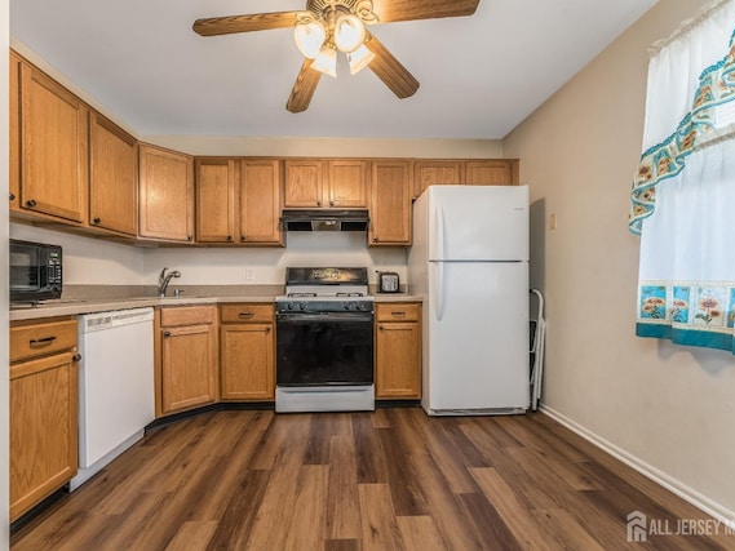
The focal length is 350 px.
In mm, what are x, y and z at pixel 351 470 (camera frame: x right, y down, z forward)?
(-87, 1032, 1832)

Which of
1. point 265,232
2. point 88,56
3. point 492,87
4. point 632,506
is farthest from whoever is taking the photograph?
point 265,232

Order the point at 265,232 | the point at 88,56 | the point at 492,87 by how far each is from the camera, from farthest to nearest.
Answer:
the point at 265,232 → the point at 492,87 → the point at 88,56

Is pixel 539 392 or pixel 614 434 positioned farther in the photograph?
pixel 539 392

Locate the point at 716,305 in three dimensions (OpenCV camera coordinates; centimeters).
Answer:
(140, 12, 147)

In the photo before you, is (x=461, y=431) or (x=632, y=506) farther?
(x=461, y=431)

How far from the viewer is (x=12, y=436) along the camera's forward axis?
1.29m

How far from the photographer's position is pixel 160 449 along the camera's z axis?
206 cm

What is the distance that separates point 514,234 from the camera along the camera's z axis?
2.65m

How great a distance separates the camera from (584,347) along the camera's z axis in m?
2.30

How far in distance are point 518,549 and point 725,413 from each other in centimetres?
102

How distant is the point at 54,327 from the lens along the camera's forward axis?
4.95 feet

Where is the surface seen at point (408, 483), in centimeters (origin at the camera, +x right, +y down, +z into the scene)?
(20, 103, 173)

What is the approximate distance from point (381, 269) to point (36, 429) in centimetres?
264

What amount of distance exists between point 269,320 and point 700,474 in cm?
258

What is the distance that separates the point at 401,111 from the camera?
9.24ft

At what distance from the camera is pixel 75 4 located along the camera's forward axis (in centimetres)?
164

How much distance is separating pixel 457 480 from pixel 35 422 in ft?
6.36

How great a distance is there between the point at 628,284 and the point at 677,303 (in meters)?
0.38

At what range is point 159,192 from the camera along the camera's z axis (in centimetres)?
271

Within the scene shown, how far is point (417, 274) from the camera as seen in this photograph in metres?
2.97

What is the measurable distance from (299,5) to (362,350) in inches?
87.6

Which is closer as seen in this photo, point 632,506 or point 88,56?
point 632,506
